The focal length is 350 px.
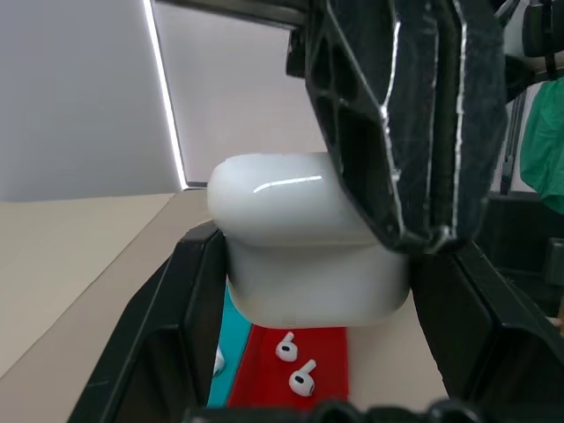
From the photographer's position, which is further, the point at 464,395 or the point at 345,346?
the point at 345,346

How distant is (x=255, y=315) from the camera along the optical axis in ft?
0.30

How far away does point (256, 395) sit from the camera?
0.796 feet

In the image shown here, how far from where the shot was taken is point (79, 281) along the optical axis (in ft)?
1.40

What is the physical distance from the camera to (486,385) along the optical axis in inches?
2.49

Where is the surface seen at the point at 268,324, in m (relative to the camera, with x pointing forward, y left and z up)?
(0.093, 0.004, -0.030)

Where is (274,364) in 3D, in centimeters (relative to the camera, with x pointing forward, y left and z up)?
(26.6, 0.6, -11.7)

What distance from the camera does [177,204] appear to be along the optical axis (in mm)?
665

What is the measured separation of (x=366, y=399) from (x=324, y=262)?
0.19m

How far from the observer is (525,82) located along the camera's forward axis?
250 millimetres

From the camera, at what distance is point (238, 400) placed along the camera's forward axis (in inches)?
8.89

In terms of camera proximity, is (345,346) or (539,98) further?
(539,98)

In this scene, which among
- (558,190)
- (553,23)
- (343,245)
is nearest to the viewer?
(343,245)

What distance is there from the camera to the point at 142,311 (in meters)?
0.06

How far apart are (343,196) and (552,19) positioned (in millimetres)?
259

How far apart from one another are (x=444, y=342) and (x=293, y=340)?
231 mm

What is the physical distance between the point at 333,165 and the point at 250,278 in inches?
1.49
